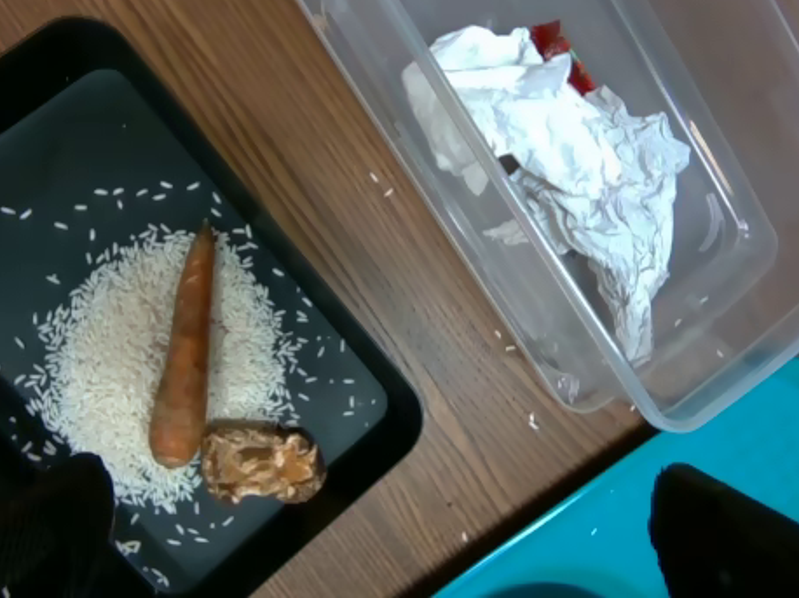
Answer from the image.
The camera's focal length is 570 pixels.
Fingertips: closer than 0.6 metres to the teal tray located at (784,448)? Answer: yes
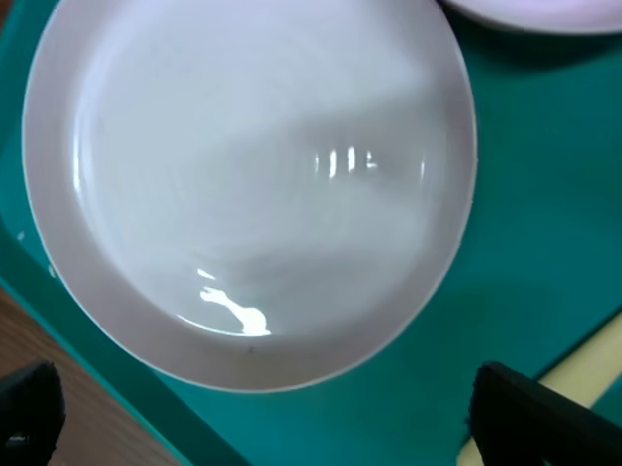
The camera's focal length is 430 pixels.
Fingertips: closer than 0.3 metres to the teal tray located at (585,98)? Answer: yes
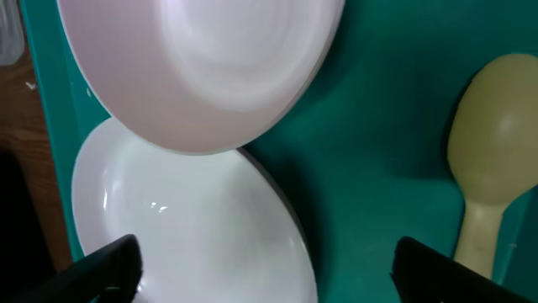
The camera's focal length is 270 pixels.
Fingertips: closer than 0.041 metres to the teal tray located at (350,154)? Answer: no
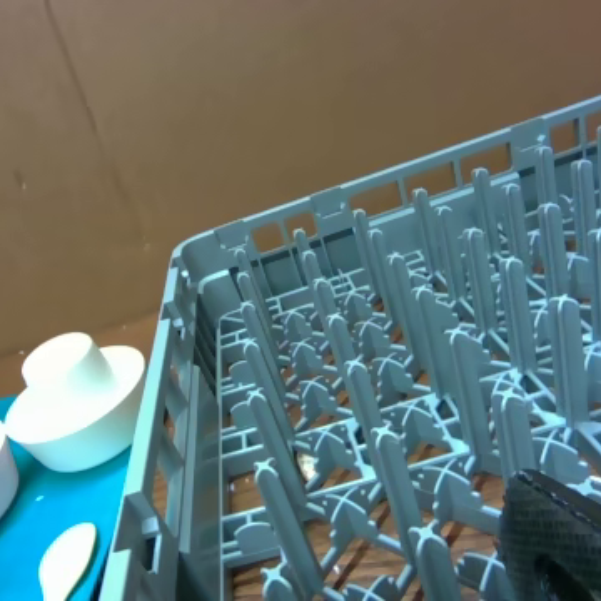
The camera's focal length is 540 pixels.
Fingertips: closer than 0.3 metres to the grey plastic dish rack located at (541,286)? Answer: no
